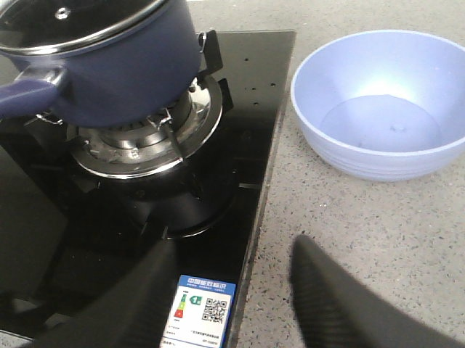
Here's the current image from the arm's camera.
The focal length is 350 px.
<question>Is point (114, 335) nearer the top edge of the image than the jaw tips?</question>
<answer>No.</answer>
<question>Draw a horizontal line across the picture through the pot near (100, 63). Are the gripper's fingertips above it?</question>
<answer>No.</answer>
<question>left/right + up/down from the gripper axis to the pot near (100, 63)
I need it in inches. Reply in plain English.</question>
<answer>Go 3.9 inches left and 1.9 inches up.</answer>
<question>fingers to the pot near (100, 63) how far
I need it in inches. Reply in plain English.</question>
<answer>Approximately 8.3 inches.</answer>
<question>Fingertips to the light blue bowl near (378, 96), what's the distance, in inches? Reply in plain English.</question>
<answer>11.4 inches, roughly.</answer>
